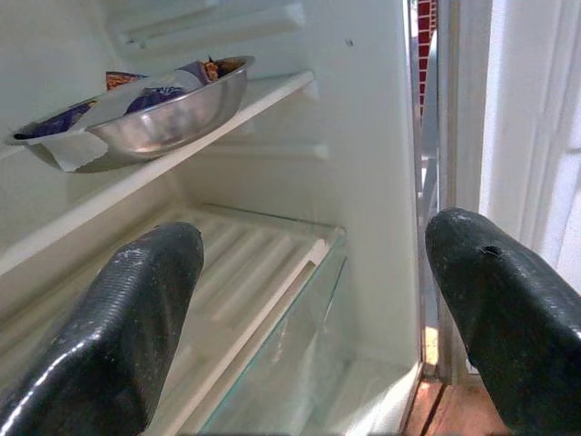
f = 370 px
sensor-to-pixel (450,286) distance = 8.8 cm
the steel bowl at (155,113) depth from viewpoint = 20.9 cm
camera range to pixel (493,254) = 7.1 cm
further back: pixel (538,332) or pixel (535,84) = pixel (535,84)
pixel (120,153) camera distance = 21.4 cm
pixel (488,68) z-depth = 25.6 cm
